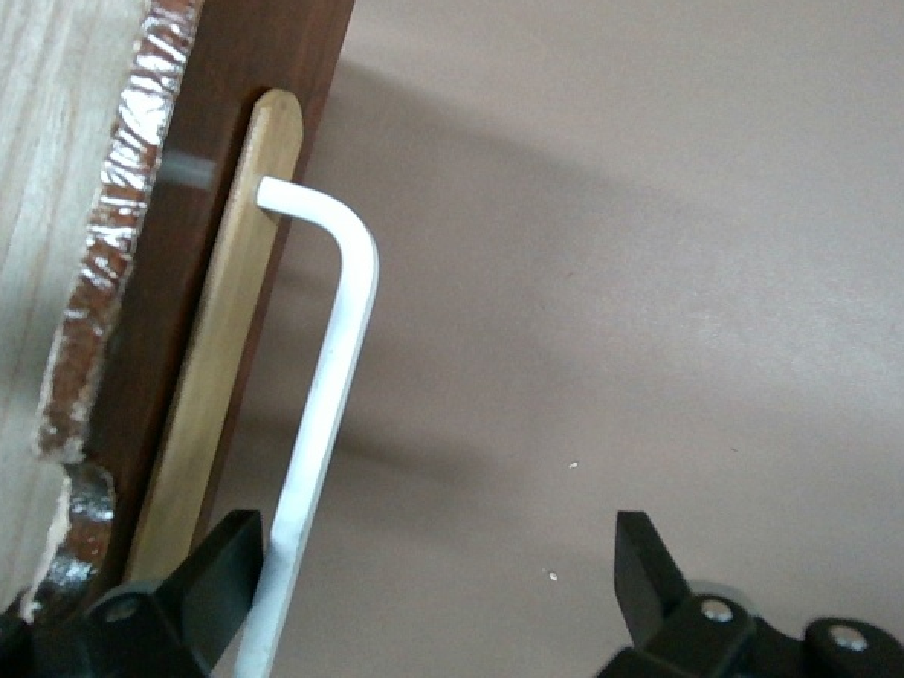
To face the white bar handle located at [278, 196] head-on, the hand should translate 1.4 inches to the left and 3.6 inches up.
